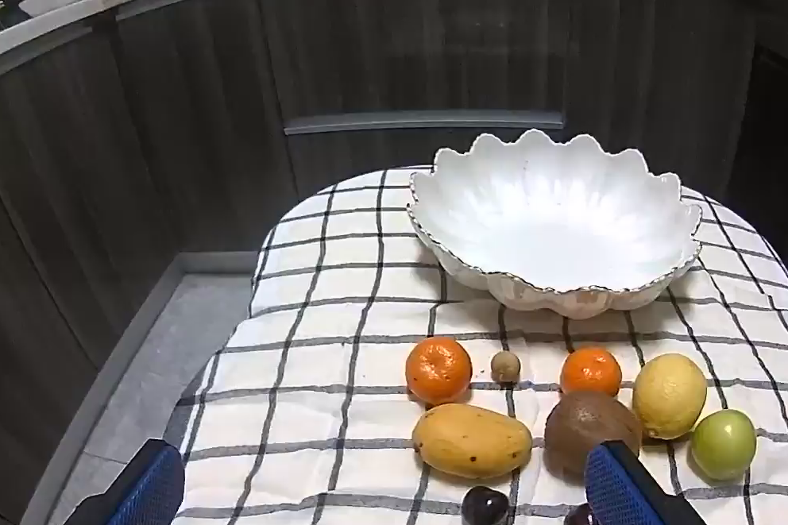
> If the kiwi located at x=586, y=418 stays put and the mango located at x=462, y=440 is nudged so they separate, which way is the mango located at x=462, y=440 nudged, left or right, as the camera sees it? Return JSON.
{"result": "left"}
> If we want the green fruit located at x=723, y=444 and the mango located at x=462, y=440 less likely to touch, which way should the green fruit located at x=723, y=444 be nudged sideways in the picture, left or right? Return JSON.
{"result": "right"}
